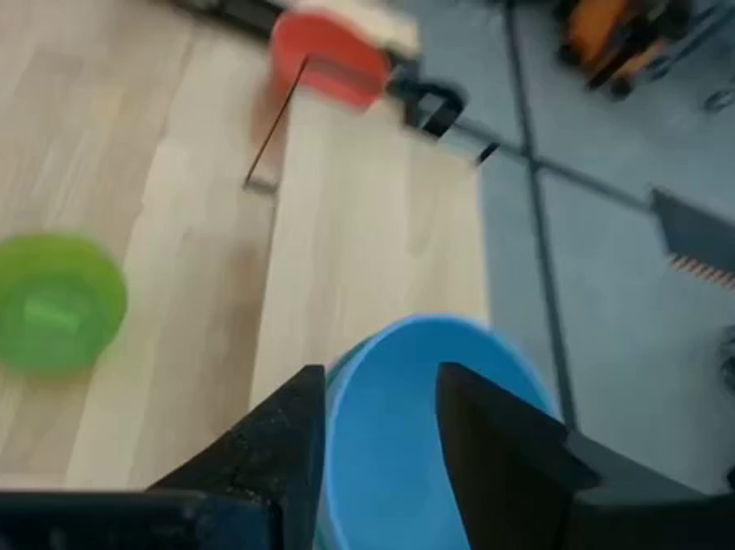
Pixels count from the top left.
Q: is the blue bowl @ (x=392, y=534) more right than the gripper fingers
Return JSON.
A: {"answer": true}
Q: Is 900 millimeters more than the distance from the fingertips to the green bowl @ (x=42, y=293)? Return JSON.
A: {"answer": true}
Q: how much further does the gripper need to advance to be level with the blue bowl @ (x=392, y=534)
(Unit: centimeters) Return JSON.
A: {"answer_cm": 12.5}
